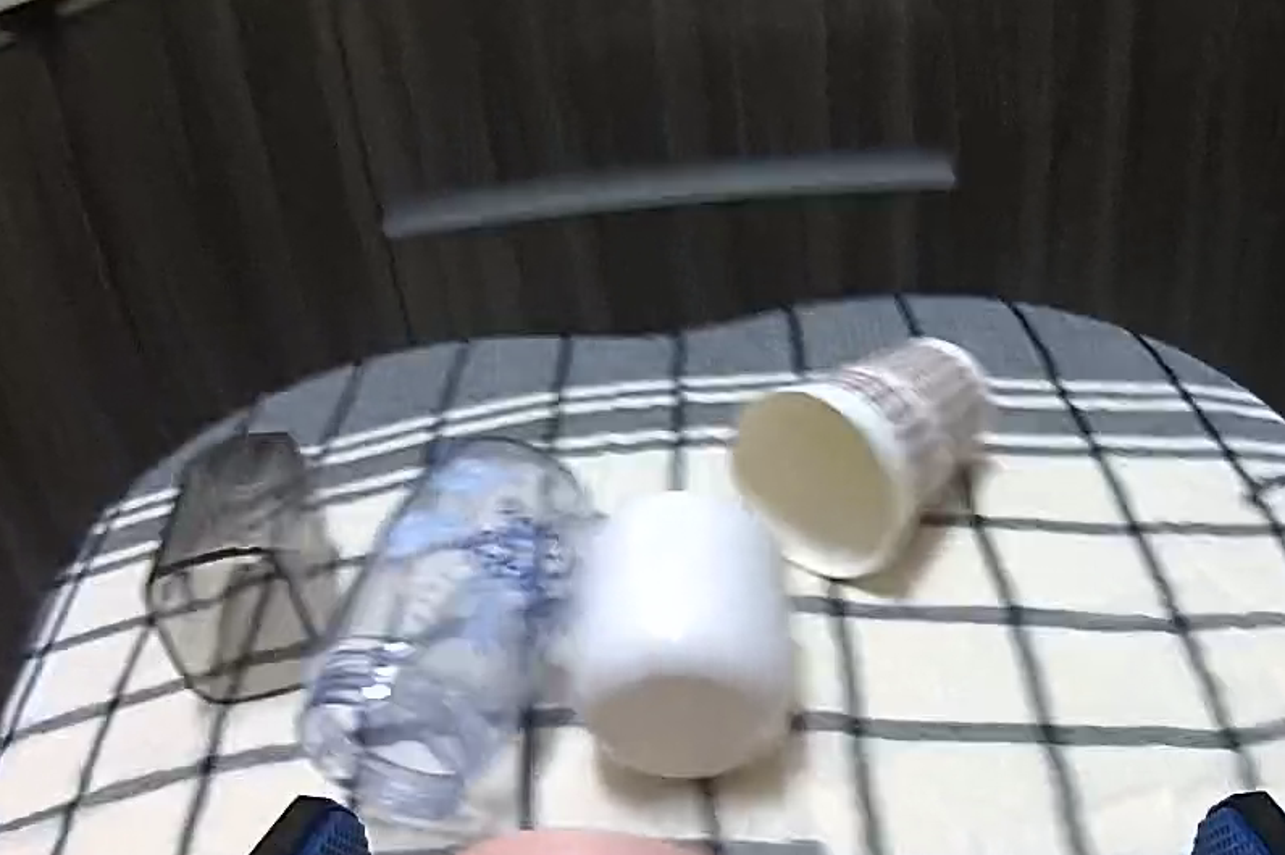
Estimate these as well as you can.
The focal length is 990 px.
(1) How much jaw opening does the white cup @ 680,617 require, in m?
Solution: 0.063 metres
